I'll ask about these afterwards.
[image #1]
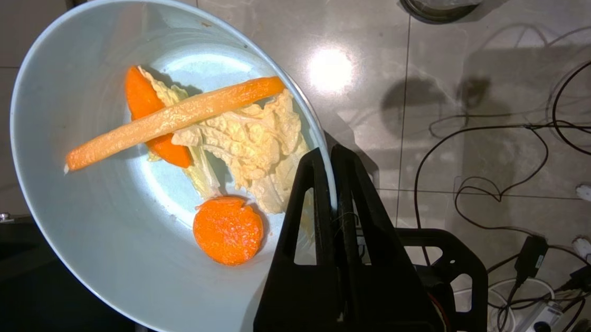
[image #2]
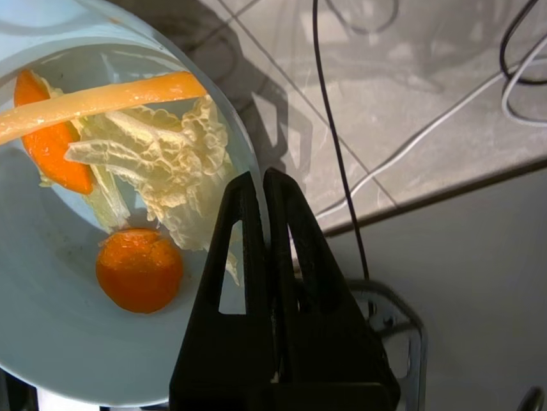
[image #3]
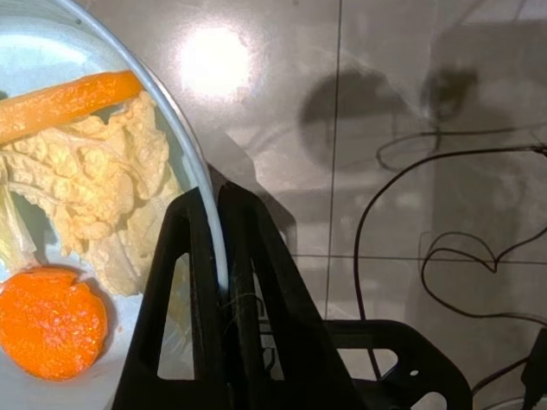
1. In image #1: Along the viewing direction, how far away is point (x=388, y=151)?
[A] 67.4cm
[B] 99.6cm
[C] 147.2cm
[B]
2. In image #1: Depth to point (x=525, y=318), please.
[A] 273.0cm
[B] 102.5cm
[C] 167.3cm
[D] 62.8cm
[B]
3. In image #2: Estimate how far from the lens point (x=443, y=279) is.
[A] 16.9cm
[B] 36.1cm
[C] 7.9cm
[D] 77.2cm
[D]
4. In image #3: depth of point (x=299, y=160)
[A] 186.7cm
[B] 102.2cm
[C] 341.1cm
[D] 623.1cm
[B]
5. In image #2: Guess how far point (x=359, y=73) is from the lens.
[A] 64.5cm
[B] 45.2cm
[A]
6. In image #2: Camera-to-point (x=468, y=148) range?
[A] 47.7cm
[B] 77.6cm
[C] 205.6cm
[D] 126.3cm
[B]
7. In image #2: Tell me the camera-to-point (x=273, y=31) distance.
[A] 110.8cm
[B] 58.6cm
[B]
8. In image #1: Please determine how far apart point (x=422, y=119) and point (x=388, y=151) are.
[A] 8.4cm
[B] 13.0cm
[B]
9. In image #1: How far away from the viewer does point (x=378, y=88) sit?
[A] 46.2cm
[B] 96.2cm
[B]
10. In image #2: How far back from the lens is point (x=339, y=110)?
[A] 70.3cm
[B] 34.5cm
[A]
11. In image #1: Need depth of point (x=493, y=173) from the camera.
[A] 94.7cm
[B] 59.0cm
[A]
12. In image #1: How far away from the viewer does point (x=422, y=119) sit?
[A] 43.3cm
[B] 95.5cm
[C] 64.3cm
[B]
